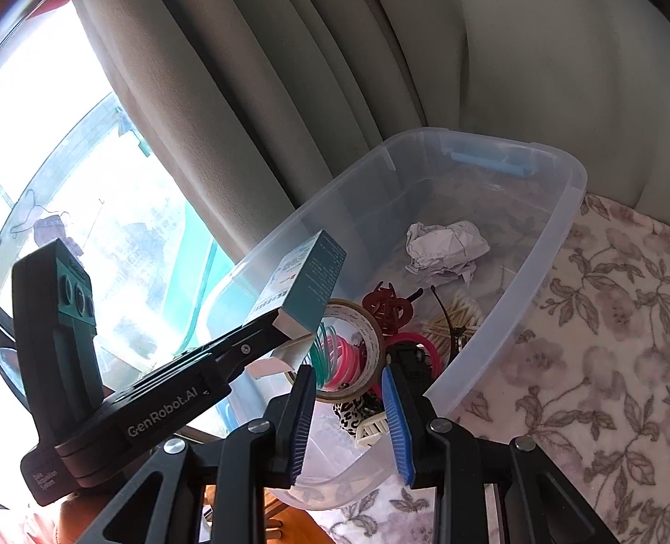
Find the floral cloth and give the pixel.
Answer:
[626,342]

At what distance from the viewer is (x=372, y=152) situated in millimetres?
277

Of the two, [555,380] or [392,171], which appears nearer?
[555,380]

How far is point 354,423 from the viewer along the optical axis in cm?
22.9

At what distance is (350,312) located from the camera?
0.767ft

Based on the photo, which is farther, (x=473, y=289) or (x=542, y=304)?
(x=473, y=289)

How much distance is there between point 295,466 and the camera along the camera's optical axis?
6.4cm

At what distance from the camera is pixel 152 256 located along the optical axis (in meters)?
1.102

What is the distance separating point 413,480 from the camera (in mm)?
58

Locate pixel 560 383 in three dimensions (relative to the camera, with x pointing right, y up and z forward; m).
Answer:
(0.213, -0.100, 0.188)

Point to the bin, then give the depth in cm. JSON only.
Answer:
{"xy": [567, 213], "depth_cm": 12.6}

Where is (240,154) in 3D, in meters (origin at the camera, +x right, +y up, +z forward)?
(-0.086, 0.108, 0.234)

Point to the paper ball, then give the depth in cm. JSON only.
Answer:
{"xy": [447, 250], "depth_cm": 27.5}

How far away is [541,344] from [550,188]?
153 millimetres

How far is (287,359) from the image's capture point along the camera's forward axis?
0.145 meters

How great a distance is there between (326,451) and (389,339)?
140 millimetres

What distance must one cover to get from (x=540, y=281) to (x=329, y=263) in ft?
0.405

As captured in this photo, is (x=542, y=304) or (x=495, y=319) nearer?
(x=495, y=319)

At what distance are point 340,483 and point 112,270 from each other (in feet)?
4.386

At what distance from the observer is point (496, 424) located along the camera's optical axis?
0.651ft
